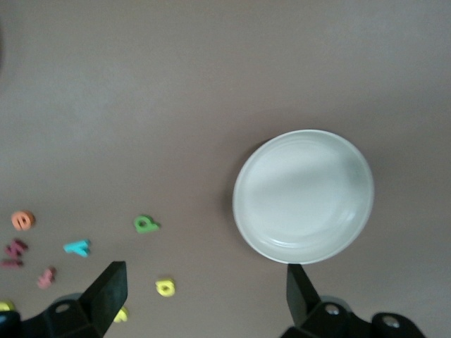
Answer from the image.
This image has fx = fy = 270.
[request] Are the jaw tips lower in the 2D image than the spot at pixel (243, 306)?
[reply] no
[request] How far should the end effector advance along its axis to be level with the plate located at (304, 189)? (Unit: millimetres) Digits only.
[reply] 236
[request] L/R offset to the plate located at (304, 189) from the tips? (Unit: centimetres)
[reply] 12.6 to the right
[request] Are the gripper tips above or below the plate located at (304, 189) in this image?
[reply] below
